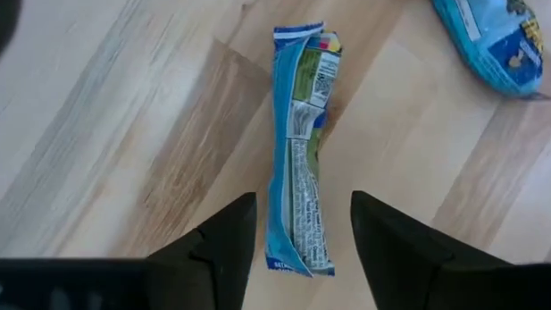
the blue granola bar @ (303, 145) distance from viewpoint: 14.0 centimeters
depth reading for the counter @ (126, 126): 16.3 centimeters
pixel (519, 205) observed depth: 19.2 centimeters
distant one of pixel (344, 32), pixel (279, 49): pixel (344, 32)
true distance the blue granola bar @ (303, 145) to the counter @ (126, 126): 10.1 centimeters
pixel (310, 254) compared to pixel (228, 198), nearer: pixel (310, 254)
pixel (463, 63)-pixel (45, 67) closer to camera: pixel (45, 67)
